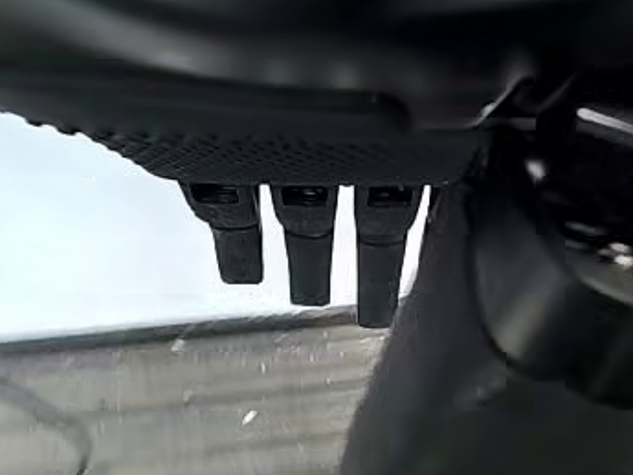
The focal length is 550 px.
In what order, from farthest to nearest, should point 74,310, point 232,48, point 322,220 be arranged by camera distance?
point 74,310 > point 322,220 > point 232,48

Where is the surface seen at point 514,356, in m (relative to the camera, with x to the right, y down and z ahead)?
(0.022, 0.013, 0.060)

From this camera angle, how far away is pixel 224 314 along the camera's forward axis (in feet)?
2.036

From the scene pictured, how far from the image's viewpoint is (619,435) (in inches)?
2.26

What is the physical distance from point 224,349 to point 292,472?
0.156 m

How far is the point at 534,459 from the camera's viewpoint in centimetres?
6.2

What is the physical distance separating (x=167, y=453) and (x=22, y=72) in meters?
0.622

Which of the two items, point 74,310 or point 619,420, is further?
point 74,310

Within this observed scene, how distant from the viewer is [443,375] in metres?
0.068

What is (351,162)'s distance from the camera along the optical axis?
0.074 meters

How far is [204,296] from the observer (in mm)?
583

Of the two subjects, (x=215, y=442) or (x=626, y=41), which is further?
(x=215, y=442)

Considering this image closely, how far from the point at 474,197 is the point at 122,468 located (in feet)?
2.084

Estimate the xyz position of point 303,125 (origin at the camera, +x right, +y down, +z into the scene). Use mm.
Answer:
(-1, -12, 59)

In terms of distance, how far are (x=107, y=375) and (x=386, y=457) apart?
0.601 meters

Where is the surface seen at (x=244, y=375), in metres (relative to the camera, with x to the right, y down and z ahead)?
(-0.080, 0.155, 0.618)

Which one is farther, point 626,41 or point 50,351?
point 50,351

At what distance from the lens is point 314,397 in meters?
0.617

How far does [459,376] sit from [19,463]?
671 mm

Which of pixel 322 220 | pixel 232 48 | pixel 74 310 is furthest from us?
pixel 74 310

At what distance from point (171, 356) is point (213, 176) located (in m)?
0.570

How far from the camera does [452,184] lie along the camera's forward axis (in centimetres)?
7.5

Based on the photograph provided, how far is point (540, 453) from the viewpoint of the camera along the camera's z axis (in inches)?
2.42
